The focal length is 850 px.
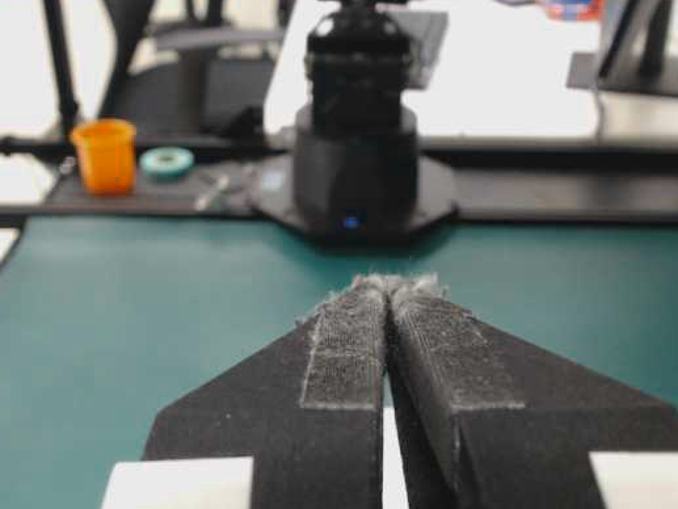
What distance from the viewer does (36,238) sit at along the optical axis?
794 mm

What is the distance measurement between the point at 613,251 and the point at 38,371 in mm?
515

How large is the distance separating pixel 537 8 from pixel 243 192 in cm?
98.0

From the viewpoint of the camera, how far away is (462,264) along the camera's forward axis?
77.0cm

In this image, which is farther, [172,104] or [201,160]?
[172,104]

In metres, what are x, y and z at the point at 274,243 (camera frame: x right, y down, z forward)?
(-0.060, -0.010, 0.795)

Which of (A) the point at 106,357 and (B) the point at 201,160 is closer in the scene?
(A) the point at 106,357

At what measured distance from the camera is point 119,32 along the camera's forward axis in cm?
184.7

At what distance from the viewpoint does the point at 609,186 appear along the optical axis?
92.6cm

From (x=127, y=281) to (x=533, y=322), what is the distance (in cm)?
34.1

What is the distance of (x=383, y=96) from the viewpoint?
76.2cm

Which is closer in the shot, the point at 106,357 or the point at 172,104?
the point at 106,357

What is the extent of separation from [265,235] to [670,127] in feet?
1.935

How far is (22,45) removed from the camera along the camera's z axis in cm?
300.4

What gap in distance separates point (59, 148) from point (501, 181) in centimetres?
49.4

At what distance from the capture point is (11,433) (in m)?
0.557

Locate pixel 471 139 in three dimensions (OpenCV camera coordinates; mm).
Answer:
(156, -135, 1005)

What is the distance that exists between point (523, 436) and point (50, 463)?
506mm

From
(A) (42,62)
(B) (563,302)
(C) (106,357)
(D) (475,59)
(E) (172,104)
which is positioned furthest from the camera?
(A) (42,62)

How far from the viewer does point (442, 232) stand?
2.695ft

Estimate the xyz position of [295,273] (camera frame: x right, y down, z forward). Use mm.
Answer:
(-38, 17, 749)

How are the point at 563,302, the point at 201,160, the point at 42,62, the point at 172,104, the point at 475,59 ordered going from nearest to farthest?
the point at 563,302, the point at 201,160, the point at 475,59, the point at 172,104, the point at 42,62

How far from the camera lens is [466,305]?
70.9 cm
